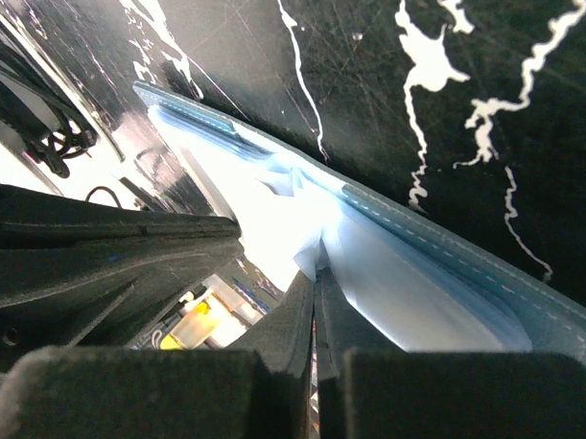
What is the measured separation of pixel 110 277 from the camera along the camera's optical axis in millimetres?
142

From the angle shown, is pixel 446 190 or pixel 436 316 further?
pixel 436 316

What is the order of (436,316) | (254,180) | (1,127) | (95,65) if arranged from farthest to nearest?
(1,127)
(95,65)
(254,180)
(436,316)

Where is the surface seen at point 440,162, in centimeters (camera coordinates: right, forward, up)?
(2.5, 7.0, 1.0)

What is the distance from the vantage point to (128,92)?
0.653ft

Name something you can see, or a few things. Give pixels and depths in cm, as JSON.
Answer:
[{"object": "holder", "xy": [411, 284], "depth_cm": 9.7}]

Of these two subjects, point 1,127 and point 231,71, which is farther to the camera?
point 1,127

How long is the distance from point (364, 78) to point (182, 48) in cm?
6.8

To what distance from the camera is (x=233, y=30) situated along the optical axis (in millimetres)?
90

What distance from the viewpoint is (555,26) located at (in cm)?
4.1

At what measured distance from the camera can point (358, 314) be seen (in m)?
0.097

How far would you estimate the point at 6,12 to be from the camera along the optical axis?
0.296 m

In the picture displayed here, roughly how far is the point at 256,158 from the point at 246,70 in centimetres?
2.4

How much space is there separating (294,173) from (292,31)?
40 mm

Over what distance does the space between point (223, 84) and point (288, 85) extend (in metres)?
0.031

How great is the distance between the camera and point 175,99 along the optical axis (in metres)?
0.142

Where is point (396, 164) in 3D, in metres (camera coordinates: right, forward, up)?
(0.020, 0.081, 0.011)

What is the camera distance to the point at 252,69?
0.315ft
